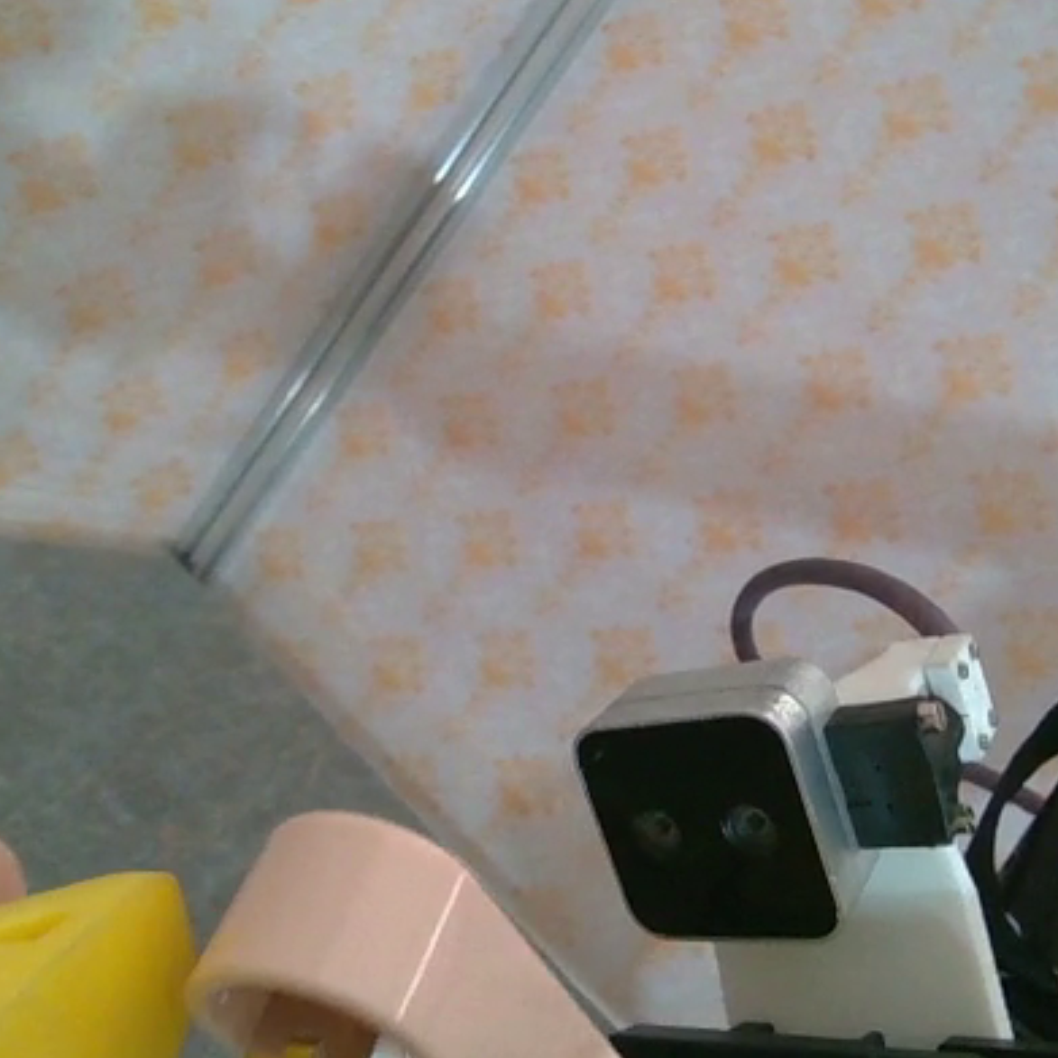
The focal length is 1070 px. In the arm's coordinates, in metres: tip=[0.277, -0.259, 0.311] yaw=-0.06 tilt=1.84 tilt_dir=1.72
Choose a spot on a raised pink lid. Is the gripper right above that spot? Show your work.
Raised pink lid: pixel (418, 959)
Spot straight below the gripper: (537, 1040)
Offset right in the image: about -0.014 m
Offset up in the image: about -0.007 m, after correcting for the viewing angle (in raw pixels, the point is above the landing spot)
Image right, in the arm's axes = (cos(yaw), sin(yaw)) = (cos(-0.06), sin(-0.06)) = (0.998, -0.060)
Image up, in the arm's axes = (-sin(yaw), cos(yaw)) = (0.060, 0.998)
Move = offset right * image right + offset up * image up = -0.014 * (0.998, -0.060) + (-0.007) * (0.060, 0.998) = (-0.014, -0.006) m
New position = tip + move = (0.277, -0.259) + (-0.014, -0.006) = (0.263, -0.265) m
Length of the move = sqrt((-0.014)^2 + (-0.006)^2) = 0.015 m
Lined up (within 0.02 m)? 0.015 < 0.02, so yes
